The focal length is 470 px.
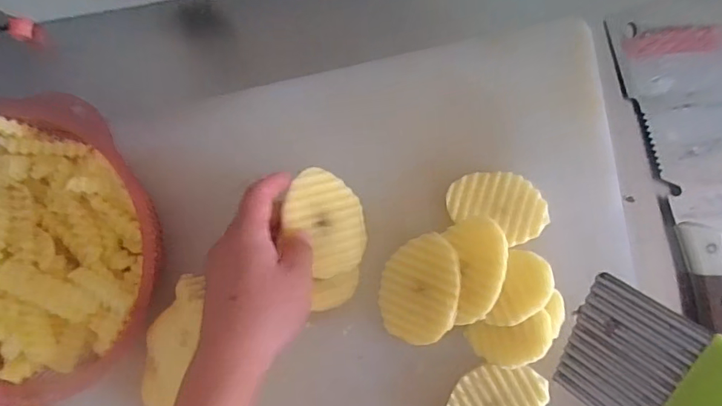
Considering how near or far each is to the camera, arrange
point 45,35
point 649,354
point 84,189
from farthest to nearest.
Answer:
point 45,35 → point 84,189 → point 649,354

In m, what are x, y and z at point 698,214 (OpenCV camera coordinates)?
(0.271, 0.011, 0.384)

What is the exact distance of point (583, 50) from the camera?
1.302ft

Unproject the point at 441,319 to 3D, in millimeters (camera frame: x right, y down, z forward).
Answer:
(63, 92, 365)

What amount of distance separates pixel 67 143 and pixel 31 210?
67 millimetres

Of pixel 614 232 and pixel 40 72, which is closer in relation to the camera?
pixel 614 232

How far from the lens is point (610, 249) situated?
1.266 ft

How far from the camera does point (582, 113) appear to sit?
0.393 metres

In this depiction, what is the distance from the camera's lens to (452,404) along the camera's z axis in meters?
0.384

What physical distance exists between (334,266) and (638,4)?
1.204 ft

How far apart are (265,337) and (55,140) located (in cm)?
28.6

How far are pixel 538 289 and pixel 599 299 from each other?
0.053m

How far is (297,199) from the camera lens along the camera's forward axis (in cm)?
37.3

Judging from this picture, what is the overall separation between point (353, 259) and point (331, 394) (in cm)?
11.9

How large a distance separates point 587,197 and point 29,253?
0.452 meters

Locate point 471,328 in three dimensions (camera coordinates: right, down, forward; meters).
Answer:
(0.091, 0.105, 0.386)

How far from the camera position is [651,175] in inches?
15.80

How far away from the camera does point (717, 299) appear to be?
14.58 inches

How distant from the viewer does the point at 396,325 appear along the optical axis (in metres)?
0.382

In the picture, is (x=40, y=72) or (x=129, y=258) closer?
(x=129, y=258)

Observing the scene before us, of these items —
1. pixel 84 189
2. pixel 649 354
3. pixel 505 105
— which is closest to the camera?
pixel 649 354

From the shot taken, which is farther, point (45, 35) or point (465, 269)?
point (45, 35)

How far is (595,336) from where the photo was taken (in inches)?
12.45
